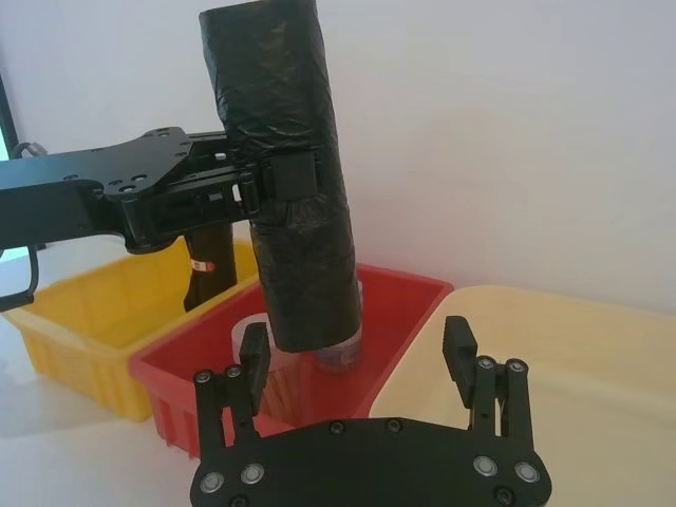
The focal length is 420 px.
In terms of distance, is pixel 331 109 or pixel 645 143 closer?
pixel 331 109

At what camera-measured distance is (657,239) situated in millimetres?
335

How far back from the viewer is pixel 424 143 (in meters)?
0.406

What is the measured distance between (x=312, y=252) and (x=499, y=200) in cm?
26.2

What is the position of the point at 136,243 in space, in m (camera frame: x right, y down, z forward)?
(-0.075, -0.004, 0.153)

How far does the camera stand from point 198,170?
0.190 metres

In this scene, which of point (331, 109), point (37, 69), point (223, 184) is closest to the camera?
point (223, 184)

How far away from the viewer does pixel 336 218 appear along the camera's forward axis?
18.8cm

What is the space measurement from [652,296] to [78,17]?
76.7cm

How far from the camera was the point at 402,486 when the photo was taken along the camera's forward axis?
0.098 m

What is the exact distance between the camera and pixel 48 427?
33.1 cm

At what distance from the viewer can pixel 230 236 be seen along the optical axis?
17.29 inches

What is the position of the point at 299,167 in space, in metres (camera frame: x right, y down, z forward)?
(-0.017, -0.035, 0.171)

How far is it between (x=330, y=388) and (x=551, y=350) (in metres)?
0.201

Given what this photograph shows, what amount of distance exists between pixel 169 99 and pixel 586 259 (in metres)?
0.525

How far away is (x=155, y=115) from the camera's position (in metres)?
0.570

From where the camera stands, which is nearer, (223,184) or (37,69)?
(223,184)

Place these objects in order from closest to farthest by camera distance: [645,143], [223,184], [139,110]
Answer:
[223,184]
[645,143]
[139,110]

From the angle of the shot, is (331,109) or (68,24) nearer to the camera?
(331,109)

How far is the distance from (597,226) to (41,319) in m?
0.482

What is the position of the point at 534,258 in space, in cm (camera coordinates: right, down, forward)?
(18.4, 0.5, 39.0)

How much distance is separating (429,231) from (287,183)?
287 millimetres

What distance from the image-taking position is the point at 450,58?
367 millimetres
